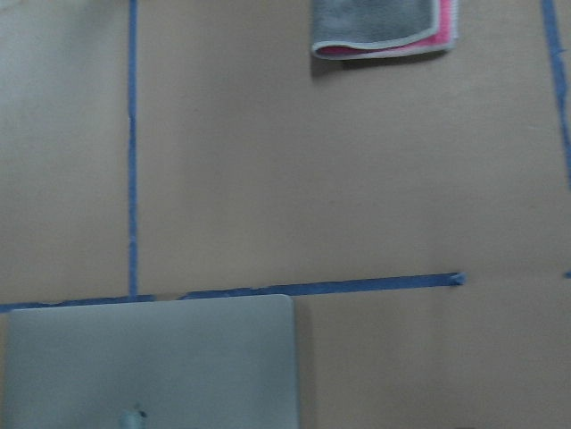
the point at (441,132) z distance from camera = 357 millimeters
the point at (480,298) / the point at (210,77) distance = 326 millimeters
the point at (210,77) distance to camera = 423 millimeters
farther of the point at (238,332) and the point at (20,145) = the point at (20,145)
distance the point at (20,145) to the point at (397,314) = 448 millimeters
